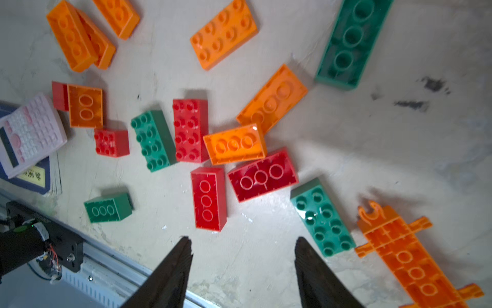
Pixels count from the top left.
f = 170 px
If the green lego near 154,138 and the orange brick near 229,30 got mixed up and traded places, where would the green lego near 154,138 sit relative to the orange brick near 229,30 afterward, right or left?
right
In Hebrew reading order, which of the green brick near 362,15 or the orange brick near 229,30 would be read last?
the orange brick
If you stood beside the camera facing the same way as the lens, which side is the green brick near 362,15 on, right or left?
right
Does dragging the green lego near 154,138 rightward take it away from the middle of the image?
no
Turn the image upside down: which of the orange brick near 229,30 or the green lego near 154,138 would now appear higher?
the green lego
